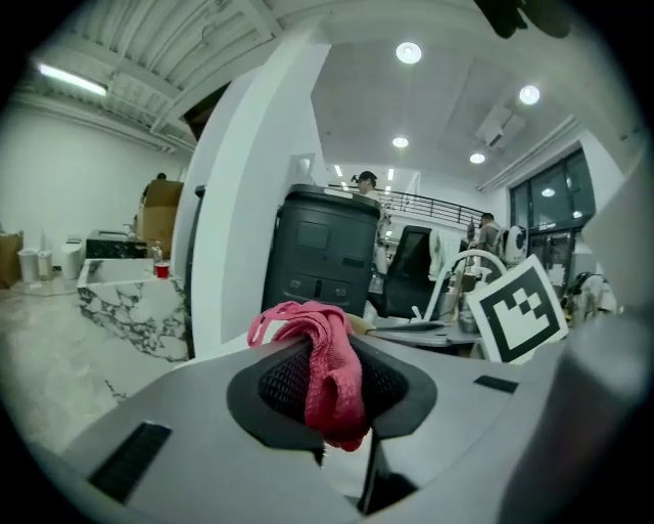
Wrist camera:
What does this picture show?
A wide-angle view from a gripper holding a pinkish-red cloth in a bright white indoor workspace, with a large black case, a few people and a marble-patterned block in the background.

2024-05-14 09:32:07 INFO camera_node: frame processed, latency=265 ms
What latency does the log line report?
265 ms

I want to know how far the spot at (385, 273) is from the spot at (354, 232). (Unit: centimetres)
43.2 centimetres.

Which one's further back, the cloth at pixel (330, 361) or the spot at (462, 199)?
The spot at (462, 199).

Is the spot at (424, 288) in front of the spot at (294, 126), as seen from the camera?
No.

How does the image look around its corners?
The corners are dark, as is typical of a fisheye lens.

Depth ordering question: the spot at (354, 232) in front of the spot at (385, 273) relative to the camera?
Yes.

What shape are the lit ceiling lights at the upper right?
They are round.

